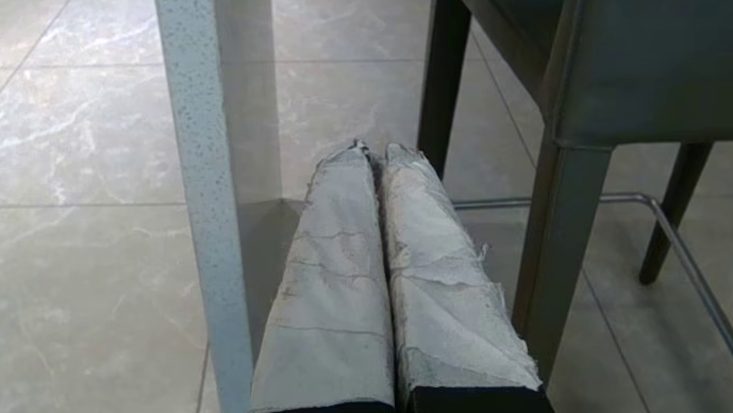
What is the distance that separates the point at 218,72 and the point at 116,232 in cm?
79.7

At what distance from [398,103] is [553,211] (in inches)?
43.36

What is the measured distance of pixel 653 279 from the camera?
114.8cm

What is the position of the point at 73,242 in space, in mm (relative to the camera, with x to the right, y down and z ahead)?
(-510, 61, 1162)

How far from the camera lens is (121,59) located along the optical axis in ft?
5.691

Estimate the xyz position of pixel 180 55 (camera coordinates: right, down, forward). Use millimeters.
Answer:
(-131, -105, 473)

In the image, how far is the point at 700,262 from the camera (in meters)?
1.206

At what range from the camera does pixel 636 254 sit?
3.972 feet

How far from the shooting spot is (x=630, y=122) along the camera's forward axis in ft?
1.548

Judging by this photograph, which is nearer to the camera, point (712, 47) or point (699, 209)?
point (712, 47)

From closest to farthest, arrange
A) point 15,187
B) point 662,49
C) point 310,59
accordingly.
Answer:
point 662,49, point 15,187, point 310,59

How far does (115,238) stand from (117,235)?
12 millimetres

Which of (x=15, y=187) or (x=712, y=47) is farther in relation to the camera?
(x=15, y=187)

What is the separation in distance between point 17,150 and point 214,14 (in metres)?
1.118

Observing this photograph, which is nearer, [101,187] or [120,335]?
[120,335]

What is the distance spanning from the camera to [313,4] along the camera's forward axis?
2.045m

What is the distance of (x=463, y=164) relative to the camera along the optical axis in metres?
1.416

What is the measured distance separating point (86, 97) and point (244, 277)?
45.54 inches

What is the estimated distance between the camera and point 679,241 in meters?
1.006

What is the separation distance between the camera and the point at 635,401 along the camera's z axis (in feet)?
3.169

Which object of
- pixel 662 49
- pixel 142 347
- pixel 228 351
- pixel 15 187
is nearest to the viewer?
pixel 662 49

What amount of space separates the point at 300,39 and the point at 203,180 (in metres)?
1.385

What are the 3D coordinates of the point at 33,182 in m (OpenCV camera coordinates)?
(-0.649, -0.047, 1.294)
